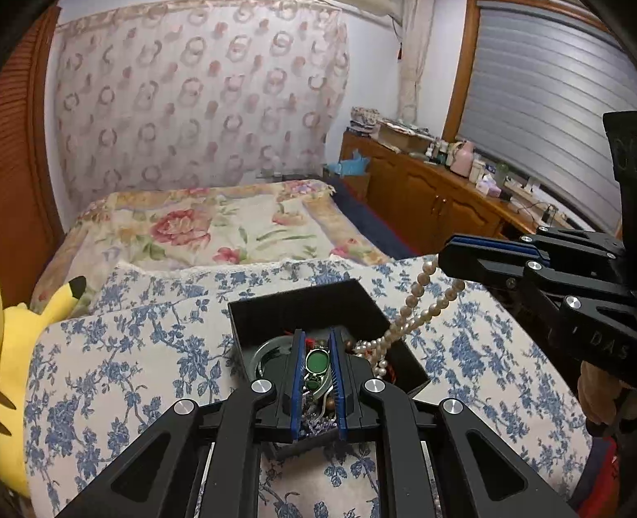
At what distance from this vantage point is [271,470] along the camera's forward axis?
141mm

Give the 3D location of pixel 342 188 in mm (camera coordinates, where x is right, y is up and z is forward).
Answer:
(134, 395, 1375)

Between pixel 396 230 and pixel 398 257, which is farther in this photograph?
pixel 396 230

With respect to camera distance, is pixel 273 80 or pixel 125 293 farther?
pixel 273 80

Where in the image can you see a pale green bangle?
(267, 355)

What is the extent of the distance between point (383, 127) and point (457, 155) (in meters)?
0.586

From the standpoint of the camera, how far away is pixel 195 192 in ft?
3.723

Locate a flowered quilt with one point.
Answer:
[220,229]

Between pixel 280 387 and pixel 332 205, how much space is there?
1.178 m

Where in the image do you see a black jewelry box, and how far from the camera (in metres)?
(302,301), 0.236 metres

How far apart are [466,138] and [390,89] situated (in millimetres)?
873

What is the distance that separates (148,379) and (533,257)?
0.977ft

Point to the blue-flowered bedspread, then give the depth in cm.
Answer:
(113, 365), 17.6 cm

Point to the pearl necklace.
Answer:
[411, 300]

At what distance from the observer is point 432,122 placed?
168.5cm

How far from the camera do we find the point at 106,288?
47.3 cm

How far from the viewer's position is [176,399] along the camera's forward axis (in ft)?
0.565

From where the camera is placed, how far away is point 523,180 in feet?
3.988

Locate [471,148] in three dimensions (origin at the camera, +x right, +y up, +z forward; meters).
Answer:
(1.001, 0.739, 1.330)

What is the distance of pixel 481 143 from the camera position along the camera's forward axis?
1.412m

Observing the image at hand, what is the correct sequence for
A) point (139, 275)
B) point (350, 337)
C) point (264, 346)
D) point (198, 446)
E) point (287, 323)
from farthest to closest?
point (139, 275)
point (350, 337)
point (287, 323)
point (264, 346)
point (198, 446)

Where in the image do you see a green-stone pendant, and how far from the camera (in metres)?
[317,362], 0.127 metres

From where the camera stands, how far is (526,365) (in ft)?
0.817
